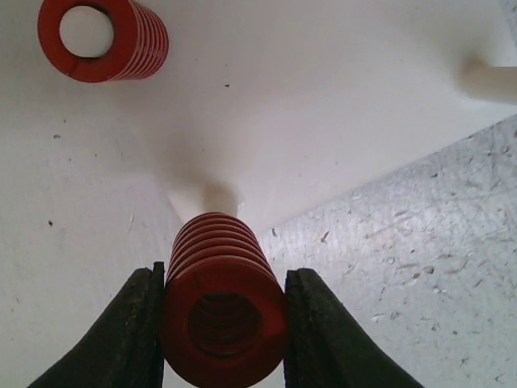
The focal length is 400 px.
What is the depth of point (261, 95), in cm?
16.7
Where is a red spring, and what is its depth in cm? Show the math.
Position in the image: (224, 337)
Edges: (165, 301), (284, 301)
Size in pixels = 284 - 165 = 119 px
True size: about 2.5 cm
Depth = focal length * true size / size in pixels = 400 * 2.5 / 119 = 8.4 cm
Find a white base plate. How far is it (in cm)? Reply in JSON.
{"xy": [325, 30], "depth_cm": 16.1}
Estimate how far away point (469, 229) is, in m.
0.192
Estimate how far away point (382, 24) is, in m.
0.160
